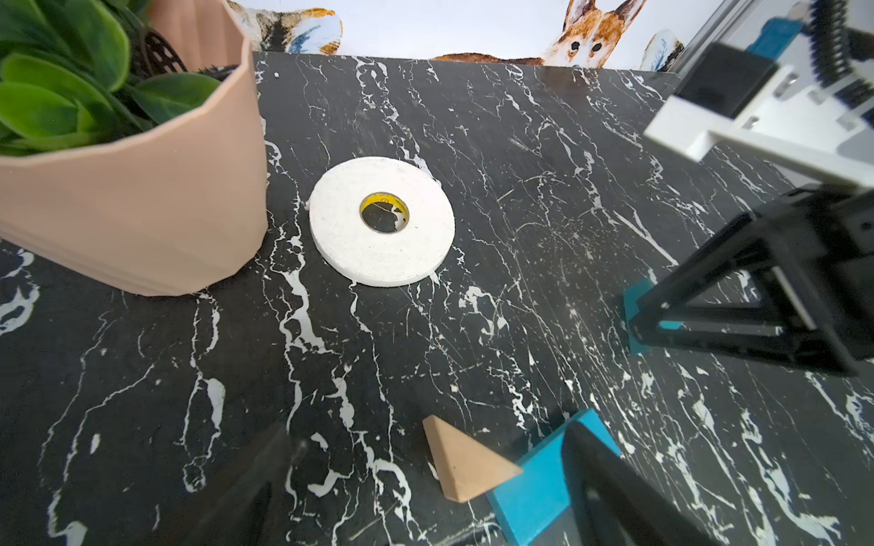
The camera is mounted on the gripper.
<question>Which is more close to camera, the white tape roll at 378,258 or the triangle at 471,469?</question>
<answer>The triangle.</answer>
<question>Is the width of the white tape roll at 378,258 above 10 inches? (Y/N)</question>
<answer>N.</answer>
